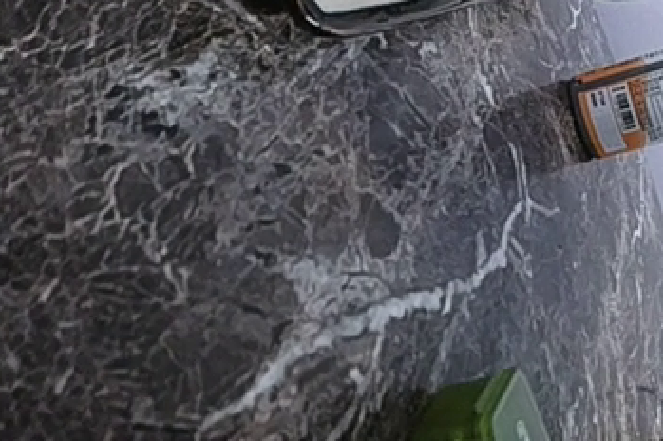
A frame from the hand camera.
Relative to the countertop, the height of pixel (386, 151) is 0.0 centimetres.
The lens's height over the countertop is 8.4 centimetres.
